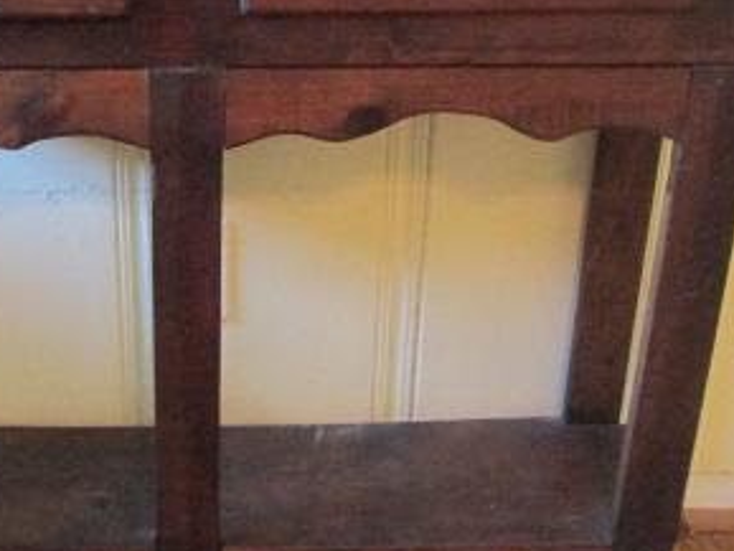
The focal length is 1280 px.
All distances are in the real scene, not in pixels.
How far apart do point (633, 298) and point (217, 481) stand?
1.68 ft

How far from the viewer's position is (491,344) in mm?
1450

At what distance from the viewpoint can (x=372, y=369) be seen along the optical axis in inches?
57.0

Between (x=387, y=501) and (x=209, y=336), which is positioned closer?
(x=209, y=336)

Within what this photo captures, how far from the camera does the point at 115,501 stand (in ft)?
4.16

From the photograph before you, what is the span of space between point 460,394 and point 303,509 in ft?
0.90

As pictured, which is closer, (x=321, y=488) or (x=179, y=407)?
(x=179, y=407)

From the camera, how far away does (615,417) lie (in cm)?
147

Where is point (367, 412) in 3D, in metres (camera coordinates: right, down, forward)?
(0.00, 0.16, 1.47)

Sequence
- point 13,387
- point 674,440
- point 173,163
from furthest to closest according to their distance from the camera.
point 13,387, point 674,440, point 173,163

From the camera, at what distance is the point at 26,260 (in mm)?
1332

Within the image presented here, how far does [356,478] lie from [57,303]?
1.21 feet

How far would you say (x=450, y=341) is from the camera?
1443mm

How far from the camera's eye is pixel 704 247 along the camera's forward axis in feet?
3.59

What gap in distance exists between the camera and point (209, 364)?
108 centimetres

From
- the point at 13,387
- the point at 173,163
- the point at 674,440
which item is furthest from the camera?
the point at 13,387

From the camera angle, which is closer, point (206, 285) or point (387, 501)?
point (206, 285)

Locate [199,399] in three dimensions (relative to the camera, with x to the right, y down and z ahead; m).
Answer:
(-0.14, 0.11, 1.09)

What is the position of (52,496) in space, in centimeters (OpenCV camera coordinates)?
(-32, 22, 127)

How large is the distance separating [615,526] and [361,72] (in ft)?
1.74

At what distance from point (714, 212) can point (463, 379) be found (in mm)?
457

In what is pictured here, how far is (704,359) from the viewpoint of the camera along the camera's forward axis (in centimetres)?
115

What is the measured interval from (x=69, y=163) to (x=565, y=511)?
1.99ft
